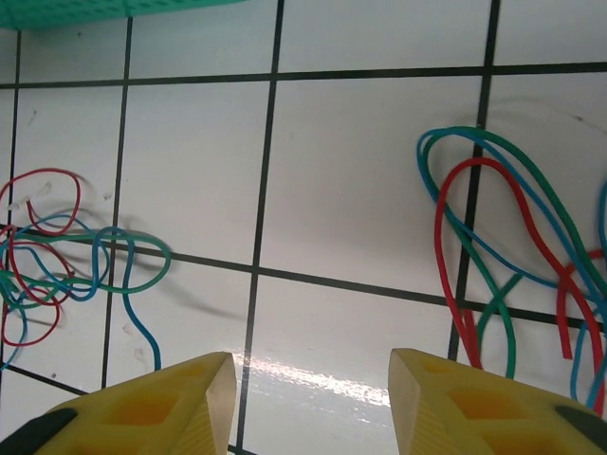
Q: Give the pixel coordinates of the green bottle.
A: I can't spot any green bottle.
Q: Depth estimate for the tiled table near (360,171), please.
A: 17.6 cm
